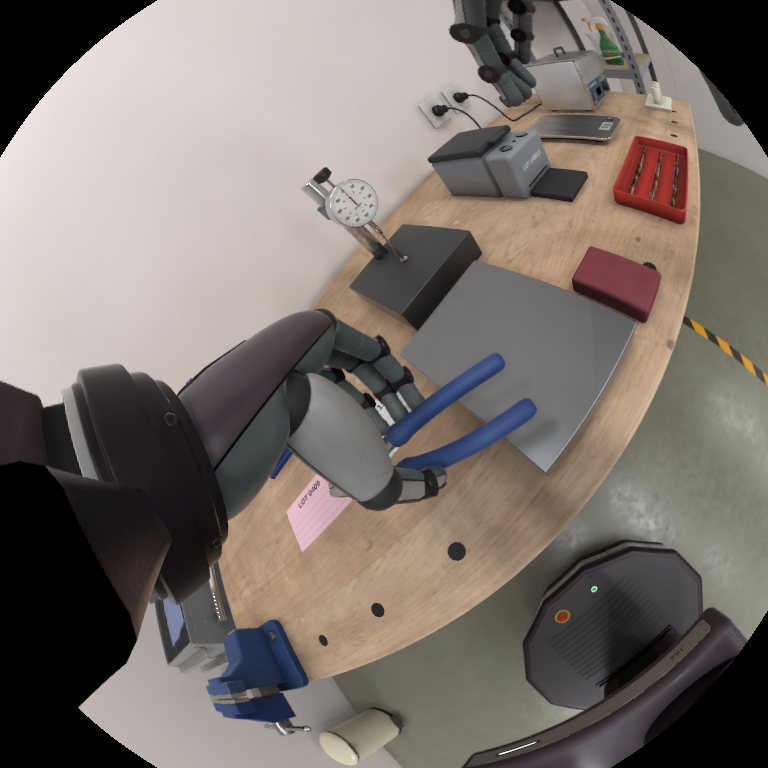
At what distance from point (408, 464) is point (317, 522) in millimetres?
228

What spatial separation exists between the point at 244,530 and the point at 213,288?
501 millimetres

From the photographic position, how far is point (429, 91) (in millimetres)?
397

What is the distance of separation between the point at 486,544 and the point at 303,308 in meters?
0.582

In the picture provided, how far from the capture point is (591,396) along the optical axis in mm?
160

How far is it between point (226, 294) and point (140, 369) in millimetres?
275

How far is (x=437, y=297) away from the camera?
1.082 ft

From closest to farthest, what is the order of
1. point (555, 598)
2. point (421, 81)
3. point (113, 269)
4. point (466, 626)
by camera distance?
point (113, 269)
point (421, 81)
point (555, 598)
point (466, 626)

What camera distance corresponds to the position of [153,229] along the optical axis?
1.059 ft

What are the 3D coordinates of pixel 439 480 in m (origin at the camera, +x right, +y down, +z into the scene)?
(0.034, 0.059, 0.155)

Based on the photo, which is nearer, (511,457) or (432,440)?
(511,457)

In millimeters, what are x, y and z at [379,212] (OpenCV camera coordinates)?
(-11, -413, 556)

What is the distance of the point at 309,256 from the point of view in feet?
1.761

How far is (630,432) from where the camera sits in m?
0.153

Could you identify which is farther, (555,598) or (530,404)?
(555,598)

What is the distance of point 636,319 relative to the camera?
171 mm

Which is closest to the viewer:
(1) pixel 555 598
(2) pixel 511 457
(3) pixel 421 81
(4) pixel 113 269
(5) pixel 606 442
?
(5) pixel 606 442

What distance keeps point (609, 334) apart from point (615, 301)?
0.056 metres

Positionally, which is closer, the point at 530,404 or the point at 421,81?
the point at 530,404

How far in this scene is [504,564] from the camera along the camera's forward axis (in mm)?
178

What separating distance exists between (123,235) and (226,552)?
2.331ft

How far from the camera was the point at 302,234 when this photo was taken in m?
0.501

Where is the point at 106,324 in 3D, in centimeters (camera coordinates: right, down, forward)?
(-59.3, -12.7, 34.3)
